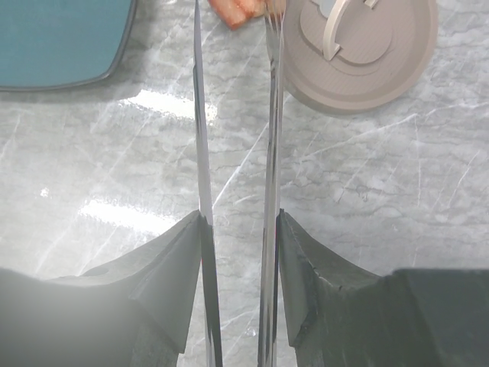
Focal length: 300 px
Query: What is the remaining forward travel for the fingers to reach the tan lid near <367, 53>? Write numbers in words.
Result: twelve centimetres
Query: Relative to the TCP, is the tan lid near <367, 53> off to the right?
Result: yep
